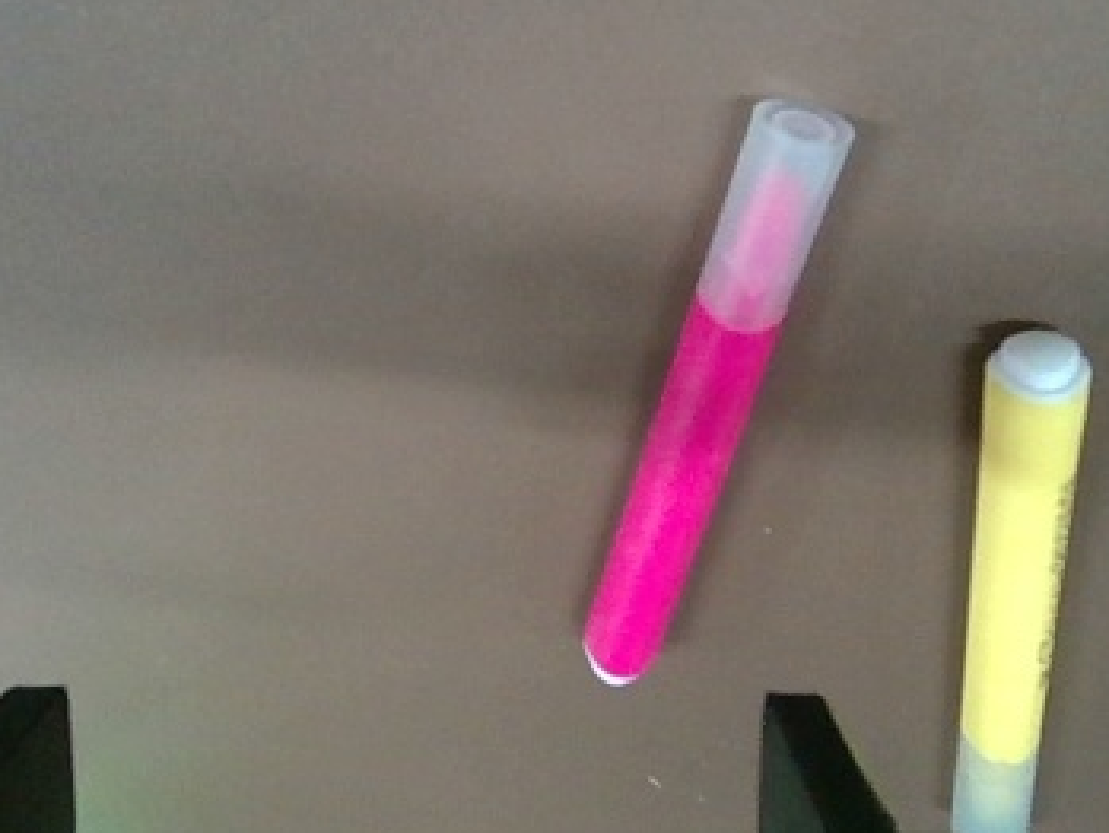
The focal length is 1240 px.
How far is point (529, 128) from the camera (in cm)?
20.6
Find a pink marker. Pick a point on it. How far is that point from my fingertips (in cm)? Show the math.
Where the fingertips would meet: at (414, 771), depth: about 16.4 cm
Pink marker: at (789, 163), depth: about 18.8 cm
Forward = object depth - fingertip depth = 18.8 - 16.4 = 2.4 cm
Right of the fingertips: about 5.6 cm
Down from the fingertips: about -8.4 cm
Total distance = sqrt(forward^2 + right^2 + down^2) = sqrt(2.4^2 + 5.6^2 + (-8.4)^2) = 10.4 cm
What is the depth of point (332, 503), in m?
0.267
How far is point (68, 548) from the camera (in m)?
0.297
